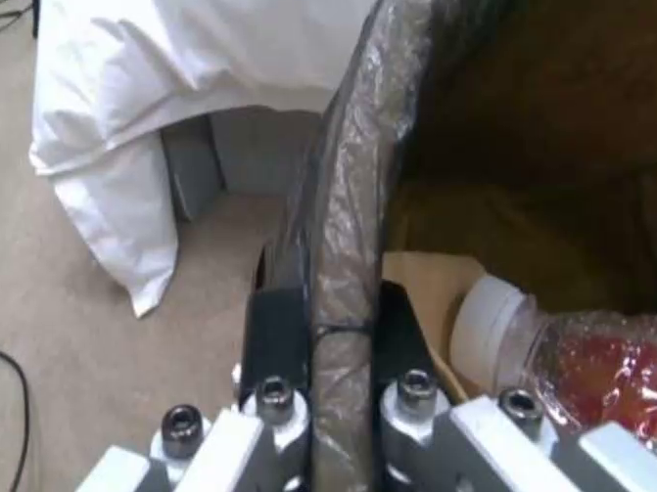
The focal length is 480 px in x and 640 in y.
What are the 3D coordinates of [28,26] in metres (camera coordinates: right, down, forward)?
(-0.930, -0.513, 1.387)

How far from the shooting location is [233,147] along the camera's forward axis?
809mm

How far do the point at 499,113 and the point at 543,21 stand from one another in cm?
4.2

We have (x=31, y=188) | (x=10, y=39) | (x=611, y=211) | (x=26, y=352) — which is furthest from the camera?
(x=10, y=39)

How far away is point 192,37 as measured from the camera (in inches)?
24.00

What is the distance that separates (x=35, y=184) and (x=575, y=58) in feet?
3.368

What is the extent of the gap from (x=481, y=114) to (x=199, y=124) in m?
0.621

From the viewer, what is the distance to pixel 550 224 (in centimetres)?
27.5

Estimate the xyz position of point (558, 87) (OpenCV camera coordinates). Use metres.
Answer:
(0.099, -0.052, 0.220)

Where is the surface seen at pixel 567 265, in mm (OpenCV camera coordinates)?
(130, 8, 276)

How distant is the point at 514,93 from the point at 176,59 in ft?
1.659

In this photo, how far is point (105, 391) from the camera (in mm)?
658

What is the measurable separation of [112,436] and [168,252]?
239mm

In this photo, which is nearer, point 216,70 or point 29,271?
point 216,70

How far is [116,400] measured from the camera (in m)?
0.649

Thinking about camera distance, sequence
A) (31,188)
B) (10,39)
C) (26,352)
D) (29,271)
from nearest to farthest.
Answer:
(26,352), (29,271), (31,188), (10,39)

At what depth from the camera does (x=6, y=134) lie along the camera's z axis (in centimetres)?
105.4

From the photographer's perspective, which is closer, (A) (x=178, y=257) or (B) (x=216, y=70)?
(B) (x=216, y=70)

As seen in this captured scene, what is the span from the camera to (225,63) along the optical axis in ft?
2.038

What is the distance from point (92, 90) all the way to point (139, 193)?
146 mm

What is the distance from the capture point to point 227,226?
84.2 cm

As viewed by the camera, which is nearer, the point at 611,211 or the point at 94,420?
the point at 611,211

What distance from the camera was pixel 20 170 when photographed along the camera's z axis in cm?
97.1
